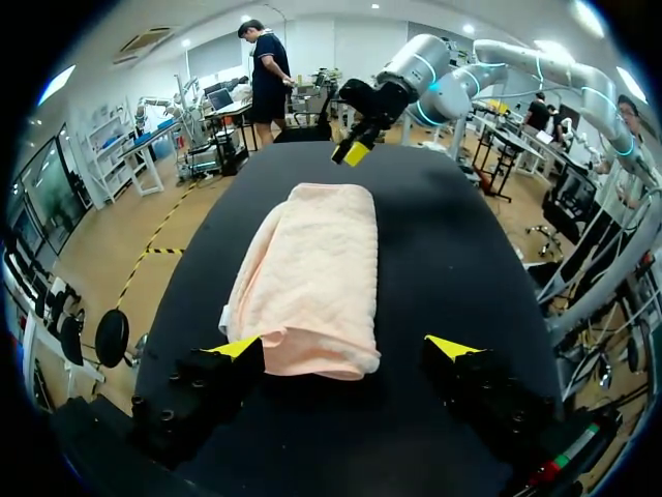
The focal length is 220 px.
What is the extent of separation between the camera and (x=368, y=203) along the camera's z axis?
373 mm

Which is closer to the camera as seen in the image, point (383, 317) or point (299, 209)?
point (383, 317)

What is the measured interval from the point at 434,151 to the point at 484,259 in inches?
19.94

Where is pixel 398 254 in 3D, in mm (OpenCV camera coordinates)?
(95, -4, 346)

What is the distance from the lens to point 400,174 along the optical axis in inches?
20.74

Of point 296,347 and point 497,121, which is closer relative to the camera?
point 296,347

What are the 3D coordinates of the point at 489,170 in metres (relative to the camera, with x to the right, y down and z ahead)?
(1.895, -1.088, 2.141)

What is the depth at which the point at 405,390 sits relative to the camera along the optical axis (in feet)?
0.690

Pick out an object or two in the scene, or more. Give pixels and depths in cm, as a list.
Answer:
- towel (311, 274): 26.7 cm

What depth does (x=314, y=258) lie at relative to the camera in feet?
0.938

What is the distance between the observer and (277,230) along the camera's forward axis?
1.067 feet

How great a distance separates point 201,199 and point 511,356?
7.201ft

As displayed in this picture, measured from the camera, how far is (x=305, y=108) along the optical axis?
2.053 metres

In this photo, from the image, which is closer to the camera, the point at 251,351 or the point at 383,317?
the point at 251,351

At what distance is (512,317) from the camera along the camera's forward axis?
0.263 m

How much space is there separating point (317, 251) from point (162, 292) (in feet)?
4.364

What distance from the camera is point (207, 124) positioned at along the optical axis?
2013 mm

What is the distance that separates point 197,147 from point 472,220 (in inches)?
103.58
